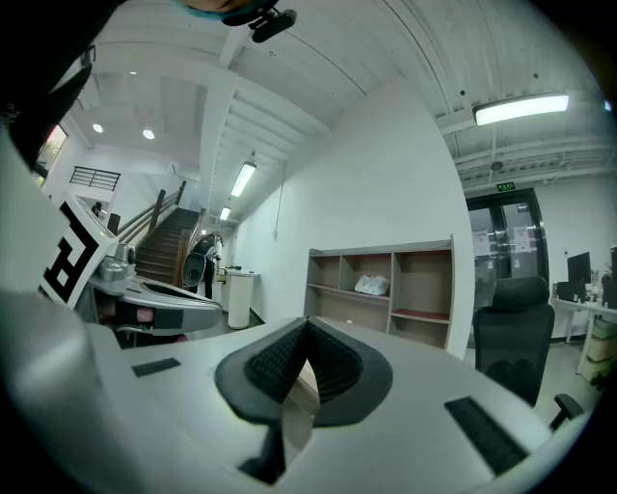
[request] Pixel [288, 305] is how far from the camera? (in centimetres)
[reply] 148.7 centimetres.
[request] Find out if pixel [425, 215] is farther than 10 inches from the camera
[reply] Yep.
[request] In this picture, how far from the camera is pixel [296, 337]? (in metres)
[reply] 0.088 metres.
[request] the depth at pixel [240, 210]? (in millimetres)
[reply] 4568 millimetres.
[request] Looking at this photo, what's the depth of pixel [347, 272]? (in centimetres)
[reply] 87.5 centimetres.
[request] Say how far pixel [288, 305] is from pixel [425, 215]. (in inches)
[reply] 56.1 inches.
